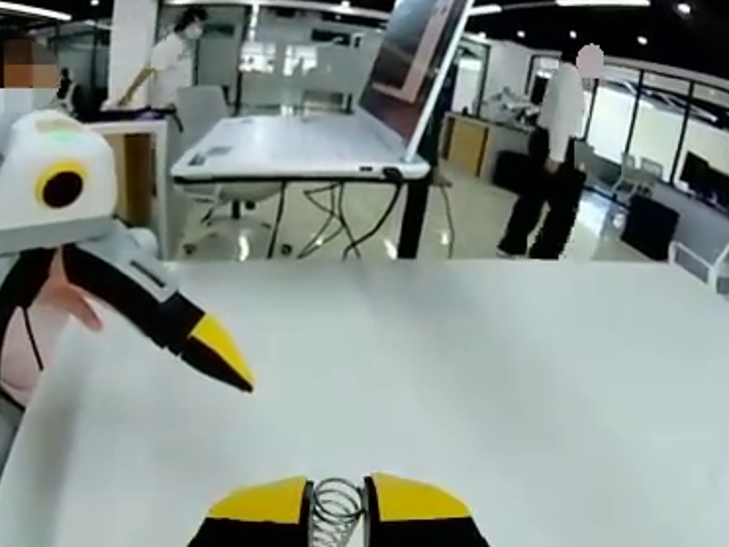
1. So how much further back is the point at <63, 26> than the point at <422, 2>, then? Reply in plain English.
Estimated 3.04 meters.
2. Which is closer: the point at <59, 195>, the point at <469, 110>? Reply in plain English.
Going with the point at <59, 195>.
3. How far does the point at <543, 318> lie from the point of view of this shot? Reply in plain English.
Its depth is about 0.49 meters.
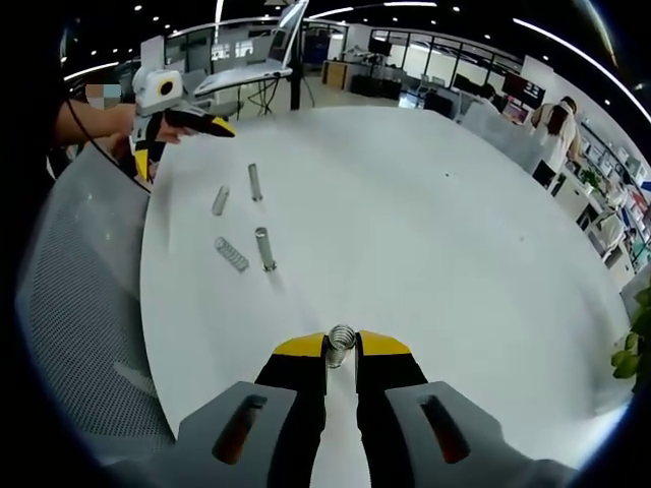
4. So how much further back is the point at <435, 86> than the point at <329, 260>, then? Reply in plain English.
Estimated 3.58 meters.
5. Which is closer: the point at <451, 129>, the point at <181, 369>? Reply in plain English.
Going with the point at <181, 369>.
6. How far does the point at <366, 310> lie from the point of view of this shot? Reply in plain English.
Its depth is about 0.21 meters.
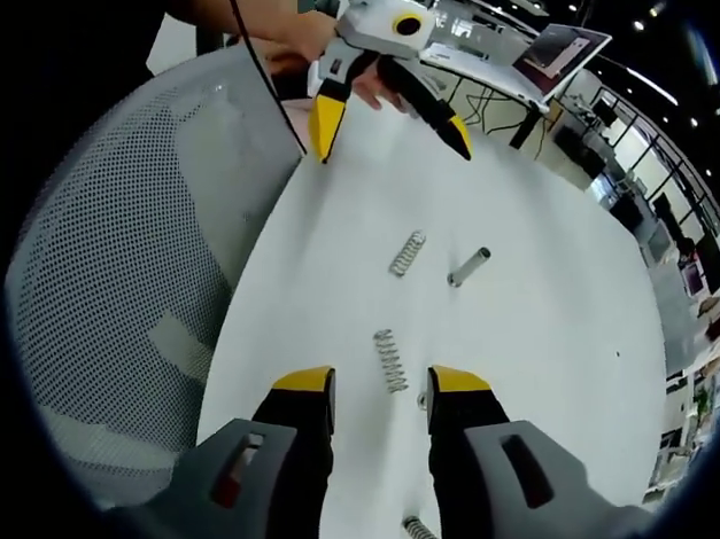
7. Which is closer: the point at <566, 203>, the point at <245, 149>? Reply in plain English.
Going with the point at <245, 149>.
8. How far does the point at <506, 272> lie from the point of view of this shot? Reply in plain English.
Its depth is about 0.25 meters.
